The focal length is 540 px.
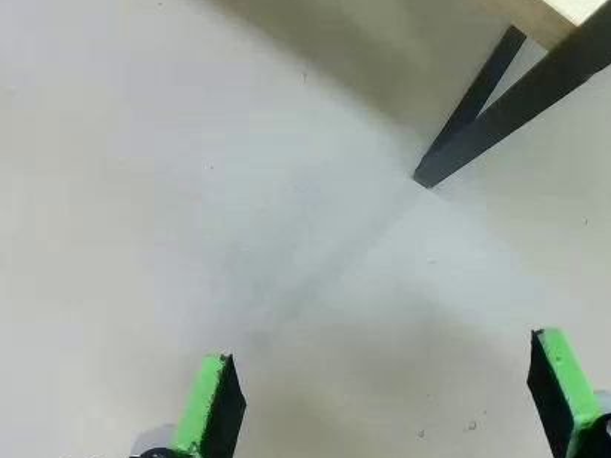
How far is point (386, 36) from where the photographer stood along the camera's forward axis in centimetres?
26.4

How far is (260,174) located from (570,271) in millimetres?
168

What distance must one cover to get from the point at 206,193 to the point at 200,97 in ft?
0.16

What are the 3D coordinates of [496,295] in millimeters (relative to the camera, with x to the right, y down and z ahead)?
(94, 34, 253)

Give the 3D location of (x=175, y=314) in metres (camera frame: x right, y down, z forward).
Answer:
(-0.063, 0.042, 0.251)

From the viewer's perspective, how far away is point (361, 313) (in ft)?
0.83

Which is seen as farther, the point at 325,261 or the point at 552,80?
the point at 325,261

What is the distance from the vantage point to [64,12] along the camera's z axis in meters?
0.27

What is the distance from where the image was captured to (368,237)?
255 millimetres

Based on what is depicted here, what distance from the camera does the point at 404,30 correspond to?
0.868 feet

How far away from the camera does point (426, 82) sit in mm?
262

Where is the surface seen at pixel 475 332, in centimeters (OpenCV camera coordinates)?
(8.3, 5.2, 25.1)

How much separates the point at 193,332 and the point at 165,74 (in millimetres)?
130

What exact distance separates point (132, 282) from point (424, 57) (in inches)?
7.38

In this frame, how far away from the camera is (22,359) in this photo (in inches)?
9.74

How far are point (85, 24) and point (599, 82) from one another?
0.29m

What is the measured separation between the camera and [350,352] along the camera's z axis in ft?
0.82

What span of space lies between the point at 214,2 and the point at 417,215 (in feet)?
0.51

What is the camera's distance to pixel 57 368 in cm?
24.7

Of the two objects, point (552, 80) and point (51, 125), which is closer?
point (552, 80)
